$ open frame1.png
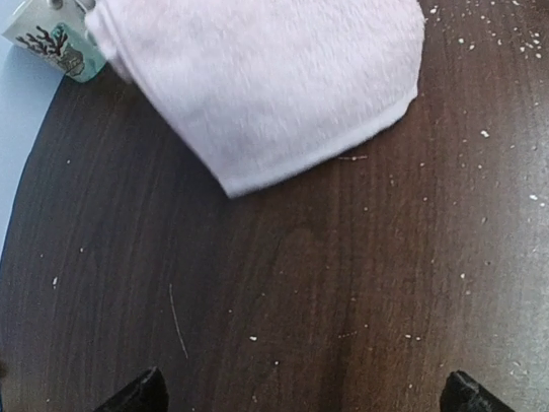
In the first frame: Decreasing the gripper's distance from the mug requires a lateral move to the left.
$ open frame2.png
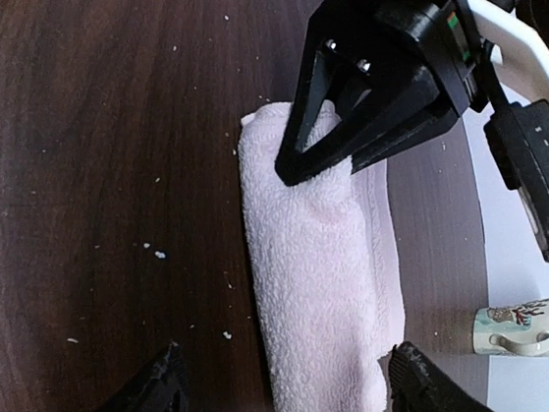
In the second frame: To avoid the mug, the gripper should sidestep left.
